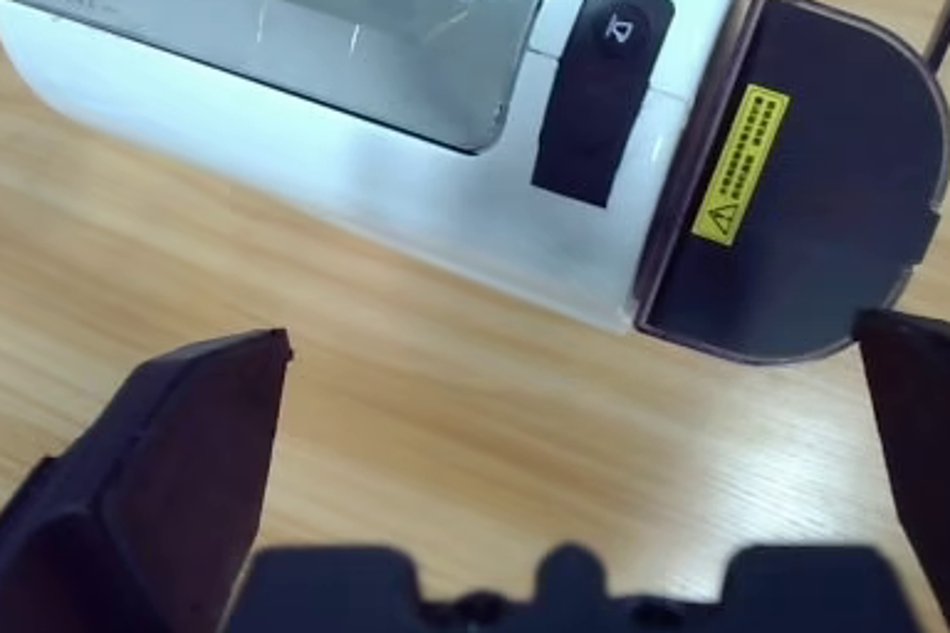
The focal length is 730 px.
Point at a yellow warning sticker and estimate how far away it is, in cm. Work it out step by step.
Position in the image: (736, 166)
Edge pixels: (710, 239), (770, 89)
Apparent size = sqrt((770 - 710)^2 + (239 - 89)^2) = 162 px
Actual size: about 4.6 cm
Distance from the camera = focal length * actual size / apparent size = 730 * 4.6 / 162 = 20.7 cm
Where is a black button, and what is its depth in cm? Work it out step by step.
Position in the image: (602, 85)
Edge pixels: (555, 75), (639, 104)
Apparent size = sqrt((639 - 555)^2 + (104 - 75)^2) = 89 px
Actual size: about 2.0 cm
Distance from the camera = focal length * actual size / apparent size = 730 * 2.0 / 89 = 16.4 cm
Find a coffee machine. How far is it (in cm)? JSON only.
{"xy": [424, 90], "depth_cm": 17.4}
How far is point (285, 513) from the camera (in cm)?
42.9
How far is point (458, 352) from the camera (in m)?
0.407
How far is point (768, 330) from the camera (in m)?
0.218
